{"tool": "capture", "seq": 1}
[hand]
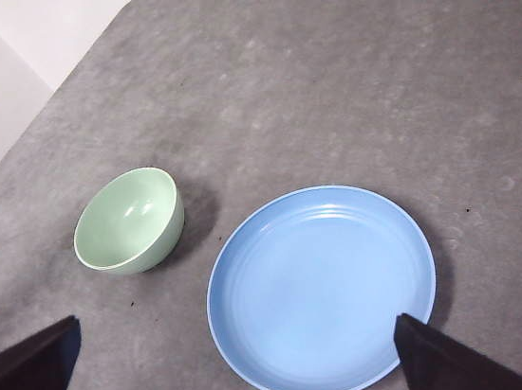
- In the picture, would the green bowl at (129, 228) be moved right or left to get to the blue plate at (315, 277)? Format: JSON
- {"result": "right"}
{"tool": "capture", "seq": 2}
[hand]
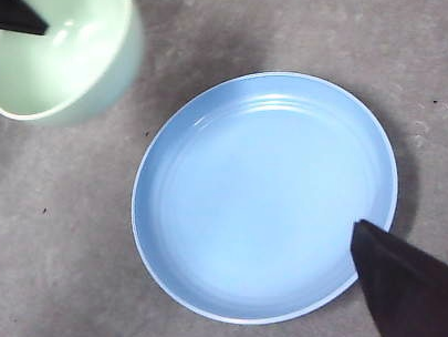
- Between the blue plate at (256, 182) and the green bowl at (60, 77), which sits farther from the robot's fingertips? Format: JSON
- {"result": "green bowl"}
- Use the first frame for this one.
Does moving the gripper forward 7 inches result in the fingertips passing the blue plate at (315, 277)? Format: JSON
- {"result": false}
